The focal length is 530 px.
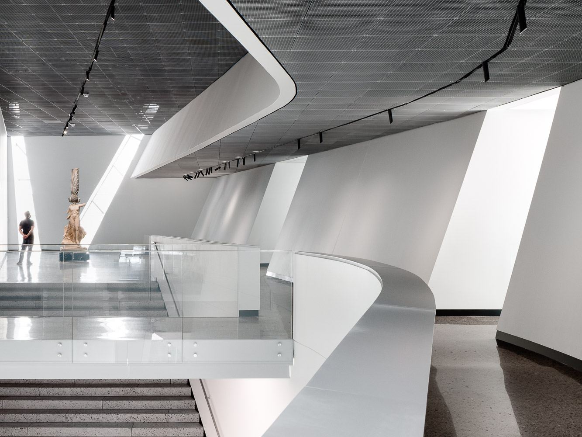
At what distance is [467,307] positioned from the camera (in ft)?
26.3

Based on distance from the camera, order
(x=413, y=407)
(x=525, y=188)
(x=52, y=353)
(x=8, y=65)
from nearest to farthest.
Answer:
(x=413, y=407) < (x=52, y=353) < (x=525, y=188) < (x=8, y=65)

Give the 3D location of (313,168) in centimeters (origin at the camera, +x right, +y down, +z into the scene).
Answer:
(58, -129, 1356)

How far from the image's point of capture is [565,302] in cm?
545

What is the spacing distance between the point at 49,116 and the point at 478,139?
503 inches

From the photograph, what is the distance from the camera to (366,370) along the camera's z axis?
1510 millimetres

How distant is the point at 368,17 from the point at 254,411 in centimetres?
560

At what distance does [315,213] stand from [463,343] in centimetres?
705

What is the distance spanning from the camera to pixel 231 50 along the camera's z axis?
8.88m

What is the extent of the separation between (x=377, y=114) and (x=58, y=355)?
18.5 ft

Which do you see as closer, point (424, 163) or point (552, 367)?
point (552, 367)

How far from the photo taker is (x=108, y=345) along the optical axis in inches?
268

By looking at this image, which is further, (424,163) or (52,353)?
(424,163)

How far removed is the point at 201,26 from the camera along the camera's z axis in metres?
7.78

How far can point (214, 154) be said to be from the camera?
41.5ft

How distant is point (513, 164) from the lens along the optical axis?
308 inches

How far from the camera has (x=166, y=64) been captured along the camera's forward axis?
9822mm

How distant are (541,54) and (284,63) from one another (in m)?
2.47

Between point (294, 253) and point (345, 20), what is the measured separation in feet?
10.5

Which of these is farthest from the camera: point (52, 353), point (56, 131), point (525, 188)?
point (56, 131)

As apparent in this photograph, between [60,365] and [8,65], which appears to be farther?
[8,65]

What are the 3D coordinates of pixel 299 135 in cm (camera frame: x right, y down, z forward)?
(16, -161, 1023)

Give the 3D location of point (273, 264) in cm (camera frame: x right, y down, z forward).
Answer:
(-22, 59, 671)
